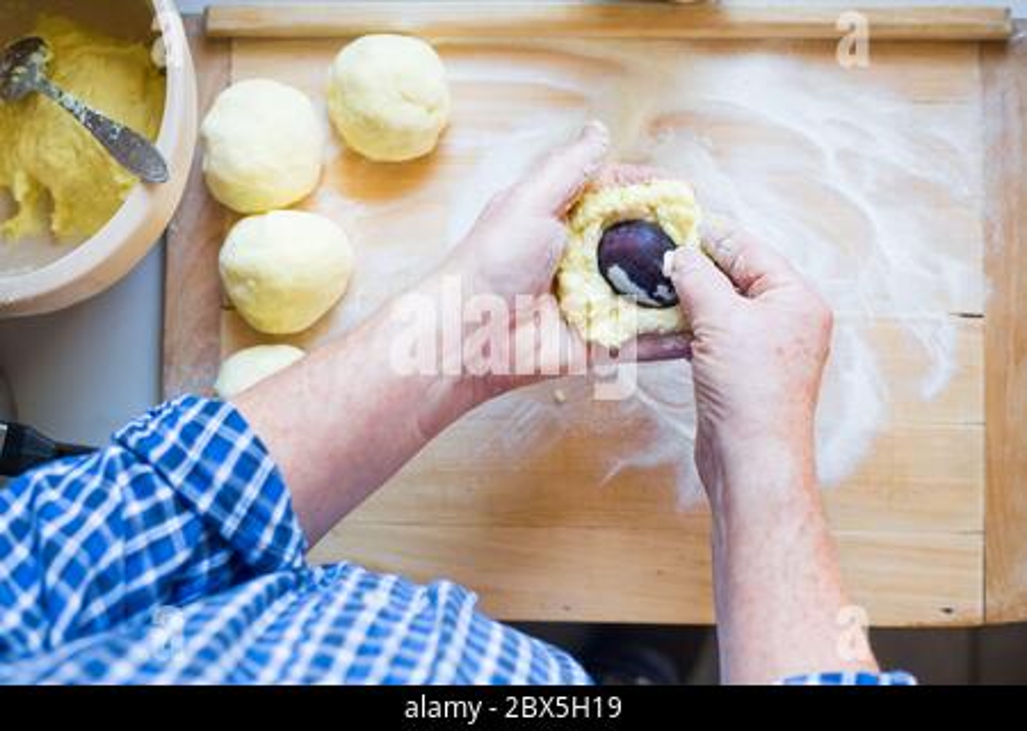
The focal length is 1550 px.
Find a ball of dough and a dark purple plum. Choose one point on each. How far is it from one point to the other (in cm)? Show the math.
Ball of dough: at (585, 263), depth ~ 91.6 cm
Dark purple plum: at (637, 263), depth ~ 89.4 cm
Gap in the image plane ~ 2.9 cm
Depth gap = 91.6 - 89.4 = 2.2 cm
Distance = sqrt(gap in the image plane**2 + depth gap**2) = sqrt(2.9**2 + 2.2**2) = 3.6 cm
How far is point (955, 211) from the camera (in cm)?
95.4
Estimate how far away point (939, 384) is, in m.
0.950
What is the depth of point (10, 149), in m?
0.943
